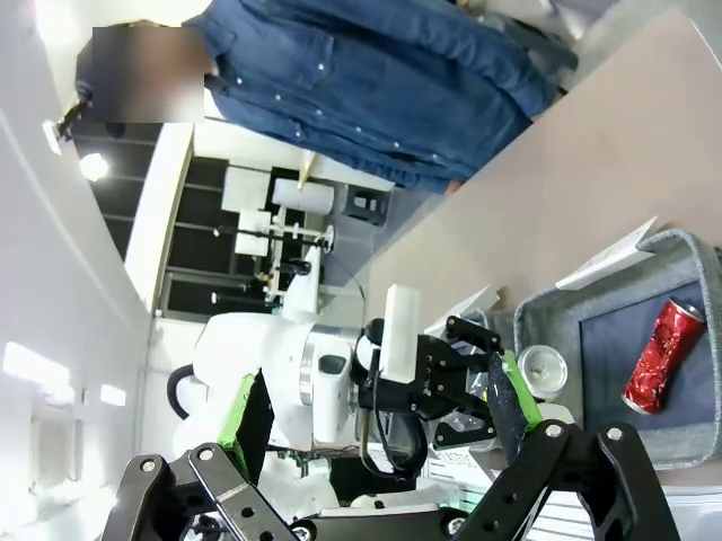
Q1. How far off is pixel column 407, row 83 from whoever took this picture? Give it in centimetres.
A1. The camera is 74.7 centimetres from pixel column 407, row 83.

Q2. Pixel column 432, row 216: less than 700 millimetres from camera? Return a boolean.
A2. false

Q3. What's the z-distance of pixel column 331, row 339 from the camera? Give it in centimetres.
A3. Roughly 36.9 centimetres.

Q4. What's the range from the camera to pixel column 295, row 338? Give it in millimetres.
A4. Its depth is about 385 millimetres.

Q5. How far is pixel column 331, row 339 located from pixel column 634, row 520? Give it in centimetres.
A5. It comes to 31.8 centimetres.

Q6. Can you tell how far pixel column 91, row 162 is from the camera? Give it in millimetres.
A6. About 3215 millimetres.

